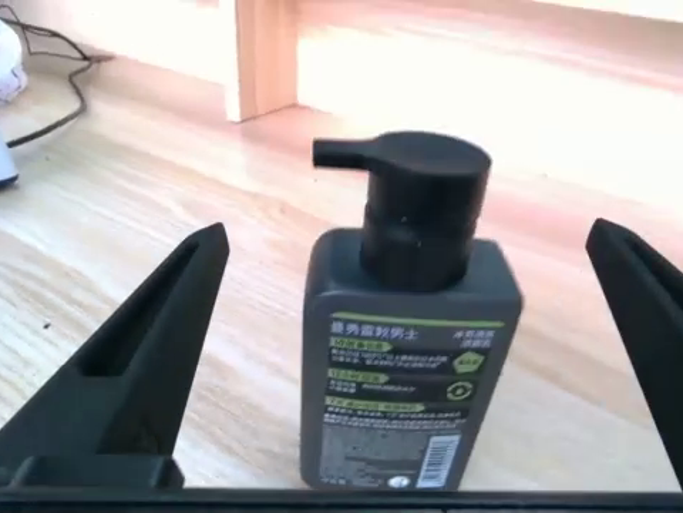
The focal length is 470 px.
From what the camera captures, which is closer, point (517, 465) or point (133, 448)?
point (133, 448)

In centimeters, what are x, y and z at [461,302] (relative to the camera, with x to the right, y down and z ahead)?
(3.2, 1.2, 11.9)

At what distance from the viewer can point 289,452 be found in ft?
0.665

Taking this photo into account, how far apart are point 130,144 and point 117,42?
0.408m

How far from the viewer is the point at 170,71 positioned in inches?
27.07

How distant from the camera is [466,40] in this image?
450 mm

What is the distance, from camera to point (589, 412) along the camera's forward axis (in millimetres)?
223

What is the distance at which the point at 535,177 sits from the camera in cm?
45.5

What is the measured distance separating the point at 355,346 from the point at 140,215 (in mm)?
272

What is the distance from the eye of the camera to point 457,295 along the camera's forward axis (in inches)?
4.70

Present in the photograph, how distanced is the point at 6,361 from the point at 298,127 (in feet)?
1.216

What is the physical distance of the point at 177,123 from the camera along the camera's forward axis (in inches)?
20.34

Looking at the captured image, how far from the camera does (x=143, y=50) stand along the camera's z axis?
2.395 feet

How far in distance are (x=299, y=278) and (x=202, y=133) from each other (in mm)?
268

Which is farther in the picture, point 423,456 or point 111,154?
point 111,154

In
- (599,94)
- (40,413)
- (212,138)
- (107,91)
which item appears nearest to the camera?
(40,413)

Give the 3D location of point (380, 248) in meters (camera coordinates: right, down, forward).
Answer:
(0.010, -0.002, 0.116)

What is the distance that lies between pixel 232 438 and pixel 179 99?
0.493 metres

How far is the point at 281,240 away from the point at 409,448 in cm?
20.8

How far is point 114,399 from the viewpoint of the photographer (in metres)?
0.072

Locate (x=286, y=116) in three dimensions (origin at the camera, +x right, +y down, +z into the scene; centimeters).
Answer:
(-6.5, -16.7, 55.9)

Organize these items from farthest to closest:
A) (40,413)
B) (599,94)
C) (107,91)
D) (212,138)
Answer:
(107,91) > (212,138) > (599,94) > (40,413)

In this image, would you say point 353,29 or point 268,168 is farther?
point 353,29
